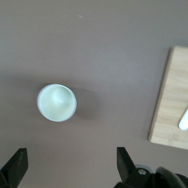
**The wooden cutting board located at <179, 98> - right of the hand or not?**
yes

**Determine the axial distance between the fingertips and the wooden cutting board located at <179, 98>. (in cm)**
19.5 cm

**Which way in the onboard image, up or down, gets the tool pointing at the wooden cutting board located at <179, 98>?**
up

